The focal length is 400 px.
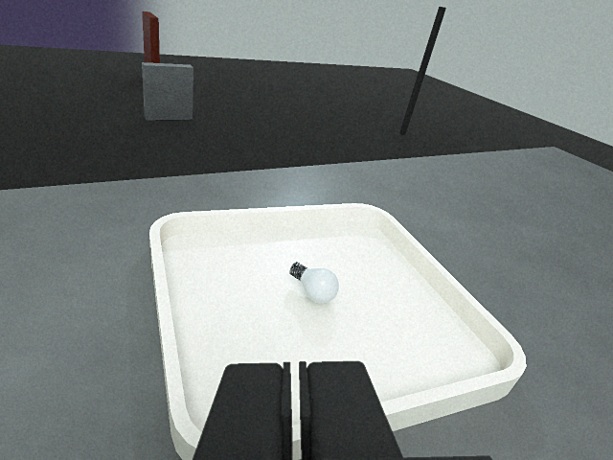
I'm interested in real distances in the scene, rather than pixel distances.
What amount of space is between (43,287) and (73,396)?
96mm

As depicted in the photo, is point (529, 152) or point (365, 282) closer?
point (365, 282)

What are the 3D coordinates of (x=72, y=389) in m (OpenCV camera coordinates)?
(-0.130, 0.089, 0.214)

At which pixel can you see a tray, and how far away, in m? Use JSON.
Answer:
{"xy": [280, 322], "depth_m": 0.280}

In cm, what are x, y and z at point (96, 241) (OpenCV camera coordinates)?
(-17.5, 1.0, 32.2)

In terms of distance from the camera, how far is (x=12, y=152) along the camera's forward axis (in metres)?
1.909

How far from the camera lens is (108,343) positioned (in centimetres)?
24.3

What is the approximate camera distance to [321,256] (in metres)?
0.355

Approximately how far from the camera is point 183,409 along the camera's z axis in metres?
0.195

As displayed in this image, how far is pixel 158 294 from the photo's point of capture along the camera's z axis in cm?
25.7

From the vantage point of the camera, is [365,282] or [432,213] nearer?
[365,282]

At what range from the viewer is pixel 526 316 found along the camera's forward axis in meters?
0.340

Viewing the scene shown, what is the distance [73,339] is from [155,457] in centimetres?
9.5

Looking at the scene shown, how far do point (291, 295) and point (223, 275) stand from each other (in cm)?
5.6

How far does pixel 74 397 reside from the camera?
0.211m

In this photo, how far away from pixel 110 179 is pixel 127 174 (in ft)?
0.299

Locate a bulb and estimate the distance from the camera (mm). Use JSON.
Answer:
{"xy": [316, 282], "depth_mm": 289}

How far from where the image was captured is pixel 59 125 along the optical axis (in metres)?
2.273

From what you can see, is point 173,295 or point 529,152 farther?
point 529,152
